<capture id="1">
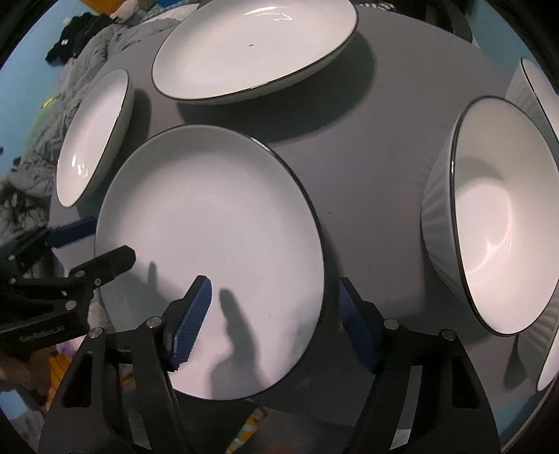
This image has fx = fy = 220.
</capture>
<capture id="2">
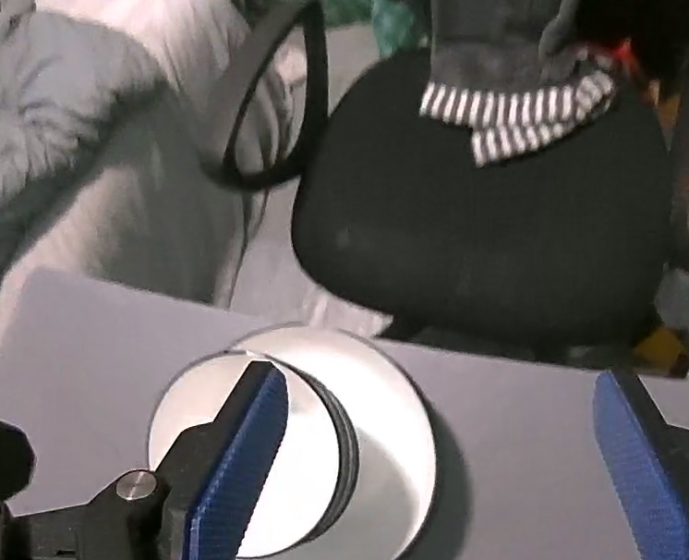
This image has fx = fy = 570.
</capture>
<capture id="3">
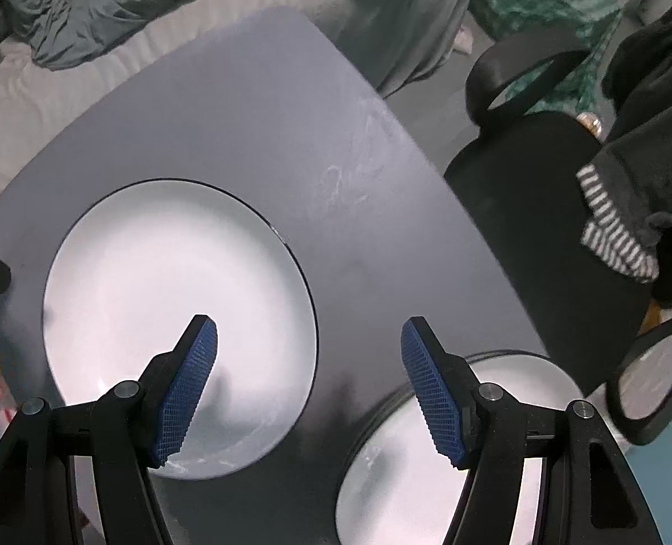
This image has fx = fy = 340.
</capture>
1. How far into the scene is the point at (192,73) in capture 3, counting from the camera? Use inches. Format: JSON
{"result_in": 8.0}
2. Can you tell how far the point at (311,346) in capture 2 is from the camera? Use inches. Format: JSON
{"result_in": 14.6}
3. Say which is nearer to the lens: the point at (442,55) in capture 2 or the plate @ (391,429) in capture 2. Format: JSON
{"result": "plate @ (391,429) in capture 2"}
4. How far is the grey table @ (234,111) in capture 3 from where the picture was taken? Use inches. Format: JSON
{"result_in": 8.1}
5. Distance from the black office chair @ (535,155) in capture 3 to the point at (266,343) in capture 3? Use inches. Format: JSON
{"result_in": 19.8}
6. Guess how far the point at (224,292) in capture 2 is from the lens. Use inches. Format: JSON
{"result_in": 49.3}
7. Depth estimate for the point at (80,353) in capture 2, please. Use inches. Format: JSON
{"result_in": 18.8}
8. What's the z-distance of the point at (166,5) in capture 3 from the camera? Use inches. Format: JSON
{"result_in": 17.4}
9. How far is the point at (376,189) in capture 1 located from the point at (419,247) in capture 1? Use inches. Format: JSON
{"result_in": 1.8}
